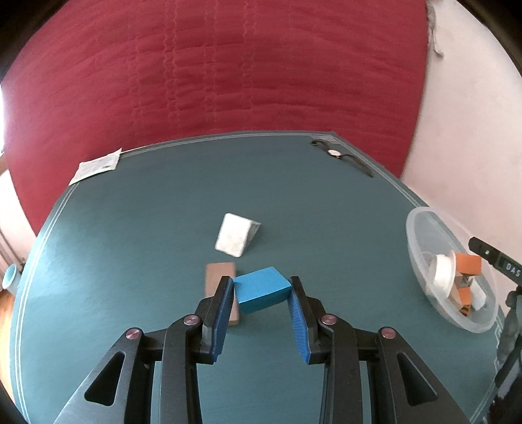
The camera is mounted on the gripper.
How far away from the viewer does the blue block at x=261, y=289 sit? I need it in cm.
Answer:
around 10.7 centimeters
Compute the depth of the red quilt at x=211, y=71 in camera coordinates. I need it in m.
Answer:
around 0.373 meters
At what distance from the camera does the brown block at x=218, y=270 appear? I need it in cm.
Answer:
around 17.9 centimeters
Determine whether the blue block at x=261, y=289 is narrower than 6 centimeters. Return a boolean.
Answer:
true
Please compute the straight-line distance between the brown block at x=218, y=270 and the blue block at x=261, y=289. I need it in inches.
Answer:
around 3.2 inches
